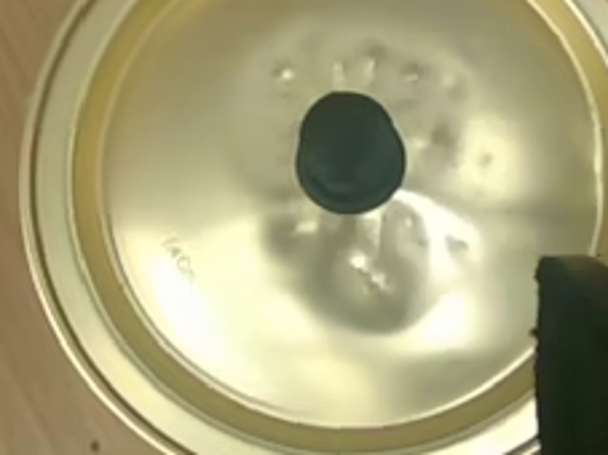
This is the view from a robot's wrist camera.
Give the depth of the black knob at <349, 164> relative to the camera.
About 0.245 m.
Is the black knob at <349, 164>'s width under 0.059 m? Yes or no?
Yes.
